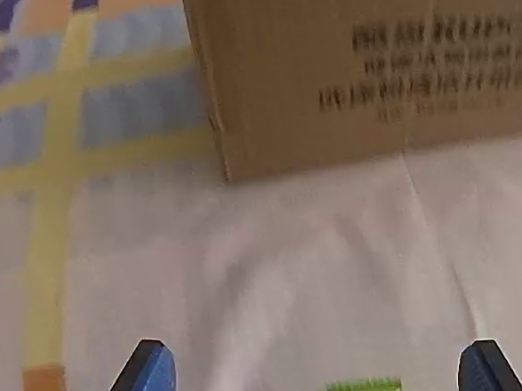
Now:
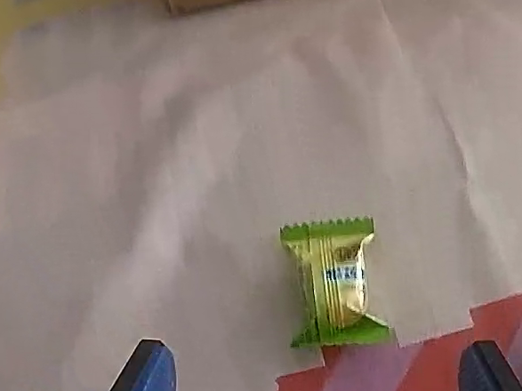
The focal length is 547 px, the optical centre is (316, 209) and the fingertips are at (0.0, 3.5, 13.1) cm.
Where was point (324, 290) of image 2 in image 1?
out of view
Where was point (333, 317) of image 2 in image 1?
out of view
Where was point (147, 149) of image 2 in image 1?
[213, 311]
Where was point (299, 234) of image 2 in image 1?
out of view
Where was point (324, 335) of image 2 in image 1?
out of view
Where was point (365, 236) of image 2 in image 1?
out of view
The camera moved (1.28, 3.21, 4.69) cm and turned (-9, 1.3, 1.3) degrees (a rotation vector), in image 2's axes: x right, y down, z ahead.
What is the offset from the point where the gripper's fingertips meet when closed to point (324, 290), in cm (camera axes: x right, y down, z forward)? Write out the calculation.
Match in image 1: out of view, so can't triangulate
Estimated depth ≈ 16.4 cm
Right of the camera = (x - centre x) * depth / focal length = (324 - 316) * 16.4 / 547 = 0.2 cm
Down from the camera = (y - centre y) * depth / focal length = (290 - 209) * 16.4 / 547 = 2.4 cm
From the fingertips = (right, down, depth) - fingertips = (0.2, 2.4, 16.4) - (0.0, 3.5, 13.1) = (0.2, -1.1, 3.3) cm
Between the fingers? no
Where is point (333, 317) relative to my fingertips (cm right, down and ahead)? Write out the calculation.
Match in image 1: out of view, so can't triangulate
Estimated depth ≈ 16.2 cm
Right of the camera = (x - centre x) * depth / focal length = (333 - 316) * 16.2 / 547 = 0.5 cm
Down from the camera = (y - centre y) * depth / focal length = (317 - 209) * 16.2 / 547 = 3.2 cm
From the fingertips = (right, down, depth) - fingertips = (0.5, 3.2, 16.2) - (0.0, 3.5, 13.1) = (0.5, -0.3, 3.1) cm
Between the fingers? no
